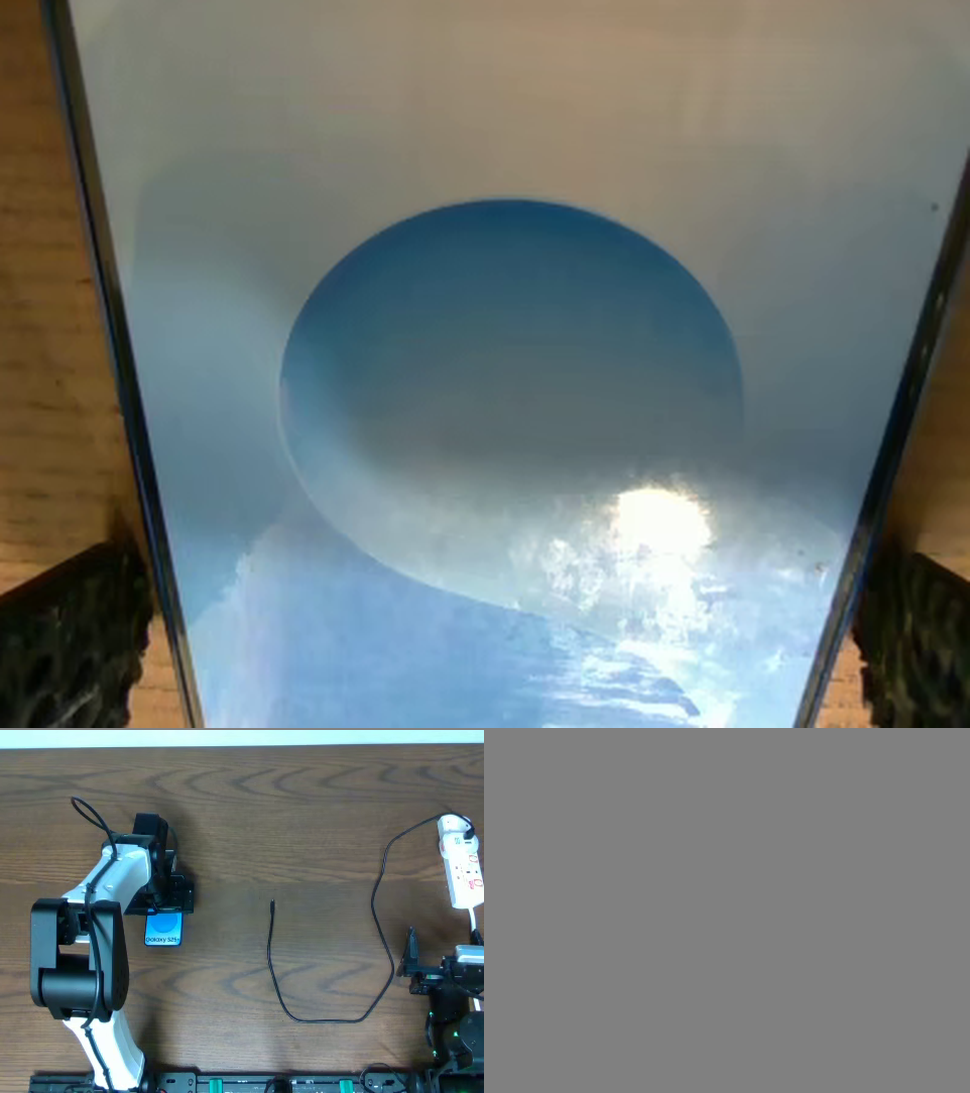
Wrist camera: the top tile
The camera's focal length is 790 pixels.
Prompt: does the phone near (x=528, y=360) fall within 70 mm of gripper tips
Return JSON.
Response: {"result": true}

